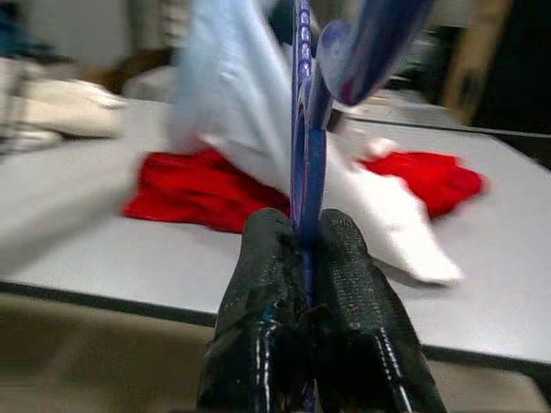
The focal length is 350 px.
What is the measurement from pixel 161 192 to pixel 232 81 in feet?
0.516

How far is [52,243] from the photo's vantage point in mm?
346

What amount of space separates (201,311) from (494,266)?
0.981 ft

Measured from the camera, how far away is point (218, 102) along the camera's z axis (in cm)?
33.8

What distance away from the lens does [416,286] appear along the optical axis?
32.2 centimetres

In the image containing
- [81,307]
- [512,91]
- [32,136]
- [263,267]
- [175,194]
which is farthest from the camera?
[512,91]

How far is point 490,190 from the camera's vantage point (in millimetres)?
547

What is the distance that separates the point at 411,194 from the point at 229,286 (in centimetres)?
41.0

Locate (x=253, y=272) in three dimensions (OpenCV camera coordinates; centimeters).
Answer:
(-0.4, 1.3, 6.5)

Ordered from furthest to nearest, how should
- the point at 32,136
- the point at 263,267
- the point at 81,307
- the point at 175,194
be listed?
the point at 32,136, the point at 175,194, the point at 81,307, the point at 263,267

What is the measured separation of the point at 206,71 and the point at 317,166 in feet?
0.942

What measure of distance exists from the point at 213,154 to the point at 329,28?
343 mm

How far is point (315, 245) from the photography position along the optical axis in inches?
3.18

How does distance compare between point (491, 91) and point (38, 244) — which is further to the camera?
point (491, 91)

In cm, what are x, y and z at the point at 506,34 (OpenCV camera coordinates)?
(53.2, -38.9, 80.5)

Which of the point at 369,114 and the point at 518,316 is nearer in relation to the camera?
the point at 518,316

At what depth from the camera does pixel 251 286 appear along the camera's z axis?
0.201 ft

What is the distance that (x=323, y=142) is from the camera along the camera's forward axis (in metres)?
0.074

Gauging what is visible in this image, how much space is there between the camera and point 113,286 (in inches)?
11.70

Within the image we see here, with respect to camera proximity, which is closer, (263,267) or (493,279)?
(263,267)

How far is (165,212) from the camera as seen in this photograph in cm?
39.7

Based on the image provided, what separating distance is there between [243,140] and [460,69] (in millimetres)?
891

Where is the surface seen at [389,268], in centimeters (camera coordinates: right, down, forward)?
(11.1, 6.4, 34.1)
